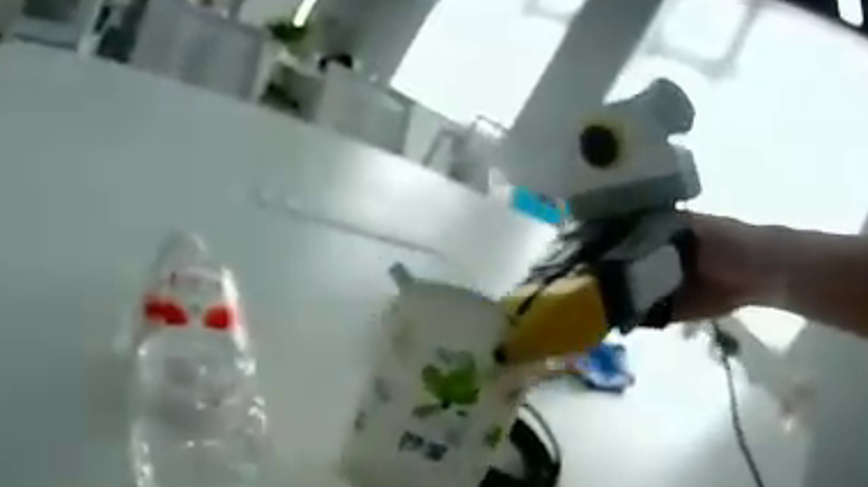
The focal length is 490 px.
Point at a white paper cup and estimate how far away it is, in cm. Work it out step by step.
Location: (439, 400)
Endpoints: (369, 381), (509, 424)
Apparent size = √((509 - 369)² + (424 - 381)²) = 146 px
Physical size ≈ 5.9 cm
Depth = focal length × physical size / apparent size = 490 × 5.9 / 146 = 19.8 cm
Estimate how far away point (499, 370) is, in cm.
18.2
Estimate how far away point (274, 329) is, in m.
0.317
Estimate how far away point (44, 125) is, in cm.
39.6
